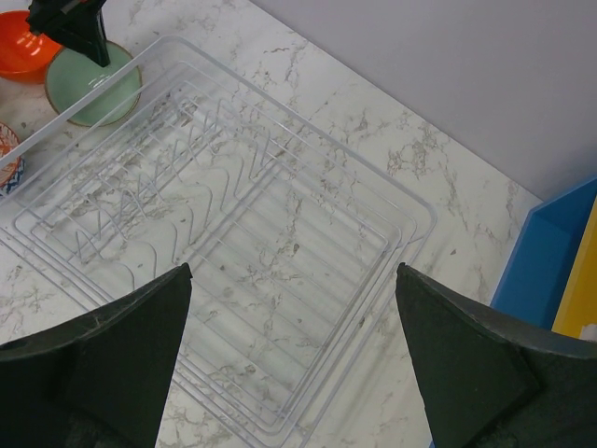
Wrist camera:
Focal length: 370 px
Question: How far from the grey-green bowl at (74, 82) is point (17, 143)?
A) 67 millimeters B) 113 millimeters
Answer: B

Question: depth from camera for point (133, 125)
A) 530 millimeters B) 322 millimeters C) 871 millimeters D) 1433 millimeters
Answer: A

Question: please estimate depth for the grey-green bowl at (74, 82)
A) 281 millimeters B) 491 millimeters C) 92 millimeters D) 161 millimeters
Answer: B

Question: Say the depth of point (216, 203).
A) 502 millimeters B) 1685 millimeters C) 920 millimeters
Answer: A

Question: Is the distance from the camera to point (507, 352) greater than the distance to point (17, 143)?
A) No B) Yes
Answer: A

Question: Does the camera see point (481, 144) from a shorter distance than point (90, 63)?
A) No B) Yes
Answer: A

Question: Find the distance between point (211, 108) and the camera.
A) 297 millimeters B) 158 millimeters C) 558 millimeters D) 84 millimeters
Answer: C

